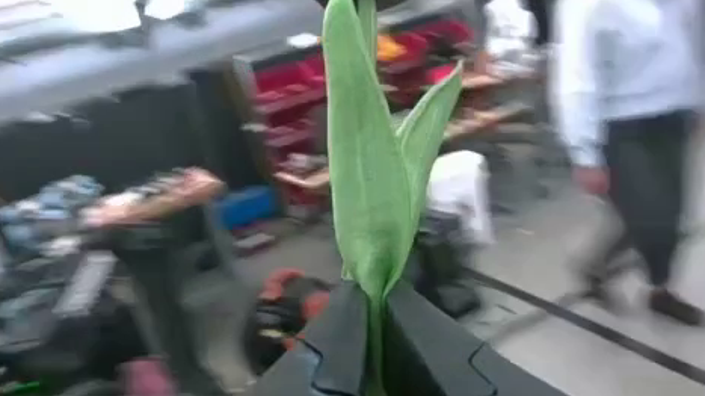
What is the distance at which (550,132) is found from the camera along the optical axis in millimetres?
3892

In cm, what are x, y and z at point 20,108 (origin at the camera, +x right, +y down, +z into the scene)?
(-275.8, -74.5, 392.5)

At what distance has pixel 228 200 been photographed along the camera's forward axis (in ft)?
13.977

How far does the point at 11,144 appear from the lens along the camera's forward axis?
3.917 meters

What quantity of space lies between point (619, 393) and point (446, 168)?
1630 mm

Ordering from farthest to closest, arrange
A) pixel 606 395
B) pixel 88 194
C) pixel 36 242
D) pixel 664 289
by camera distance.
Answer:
pixel 88 194 → pixel 36 242 → pixel 664 289 → pixel 606 395

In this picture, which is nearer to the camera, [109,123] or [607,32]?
[607,32]

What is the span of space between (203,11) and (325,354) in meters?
4.788

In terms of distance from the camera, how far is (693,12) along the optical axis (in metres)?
1.633

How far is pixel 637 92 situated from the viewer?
1667 millimetres

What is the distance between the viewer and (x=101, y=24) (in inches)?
157.01

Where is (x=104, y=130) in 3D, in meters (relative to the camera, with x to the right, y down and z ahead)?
(-2.128, -0.575, 4.101)

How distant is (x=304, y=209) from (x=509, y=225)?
71.16 inches

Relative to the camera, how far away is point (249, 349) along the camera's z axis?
79.78 inches

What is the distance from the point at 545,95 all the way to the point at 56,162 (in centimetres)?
401.5

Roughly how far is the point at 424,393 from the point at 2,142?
4.835 m

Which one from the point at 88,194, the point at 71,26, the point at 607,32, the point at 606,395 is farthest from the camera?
the point at 71,26

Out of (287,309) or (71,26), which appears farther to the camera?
(71,26)

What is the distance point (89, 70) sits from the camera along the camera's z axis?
4.047 metres

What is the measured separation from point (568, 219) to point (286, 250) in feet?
6.930

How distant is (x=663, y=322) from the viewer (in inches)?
81.74

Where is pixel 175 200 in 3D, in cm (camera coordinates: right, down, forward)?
(-97.1, 1.4, 263.4)
